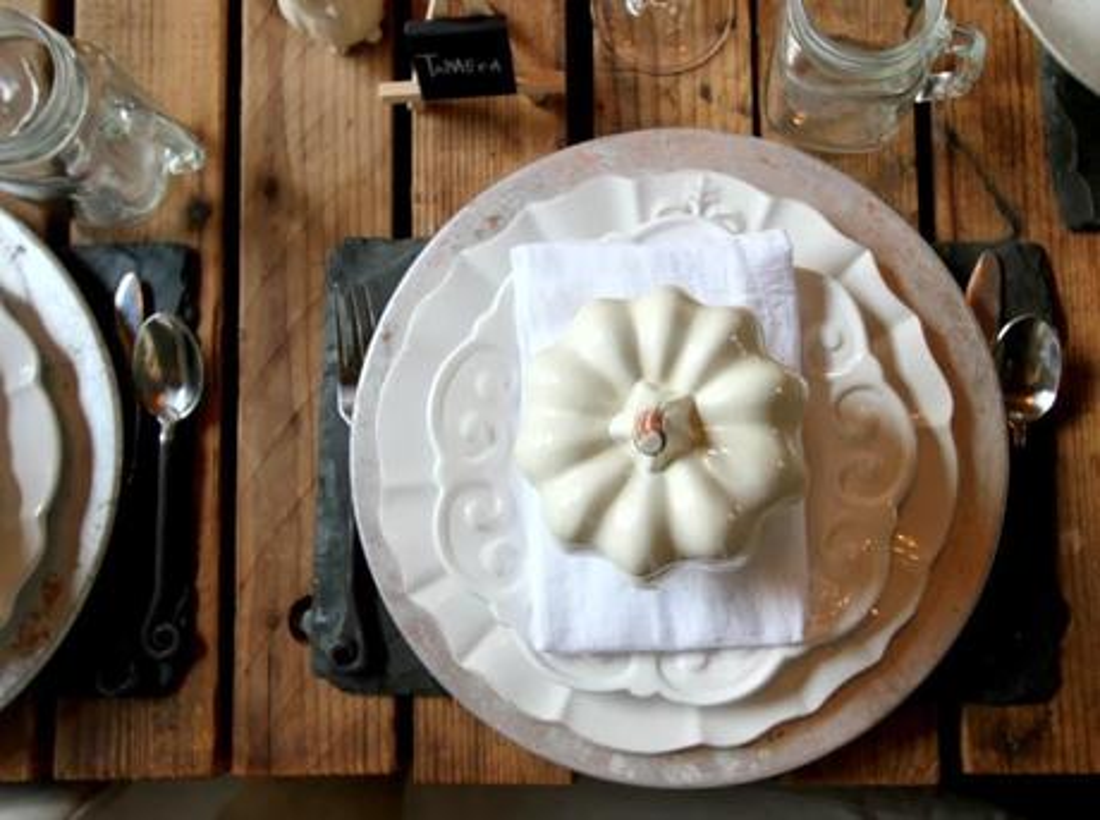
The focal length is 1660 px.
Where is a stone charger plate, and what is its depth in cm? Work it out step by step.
Location: (969, 436)
Edges: (677, 130), (783, 770)
Apparent size = √((783 − 677)² + (770 − 130)²) = 649 px
Physical size ≈ 32.8 cm
Distance = focal length × physical size ÷ apparent size = 1660 × 32.8 ÷ 649 = 83.9 cm
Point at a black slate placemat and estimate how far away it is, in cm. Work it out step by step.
Location: (1027, 529)
Edges: (1012, 701), (1022, 242)
Apparent size = √((1022 − 1012)² + (701 − 242)²) = 459 px
Physical size ≈ 24.0 cm
Distance = focal length × physical size ÷ apparent size = 1660 × 24.0 ÷ 459 = 86.8 cm
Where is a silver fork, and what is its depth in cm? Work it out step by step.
Location: (355, 567)
Edges: (350, 672), (355, 285)
Apparent size = √((355 − 350)² + (672 − 285)²) = 387 px
Physical size ≈ 20.6 cm
Distance = focal length × physical size ÷ apparent size = 1660 × 20.6 ÷ 387 = 88.4 cm
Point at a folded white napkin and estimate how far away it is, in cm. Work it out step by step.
Location: (685, 589)
Edges: (656, 245), (670, 651)
Apparent size = √((670 − 656)² + (651 − 245)²) = 406 px
Physical size ≈ 19.4 cm
Distance = focal length × physical size ÷ apparent size = 1660 × 19.4 ÷ 406 = 79.3 cm
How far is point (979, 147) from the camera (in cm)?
91.7
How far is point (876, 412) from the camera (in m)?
0.81
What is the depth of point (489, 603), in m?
0.80
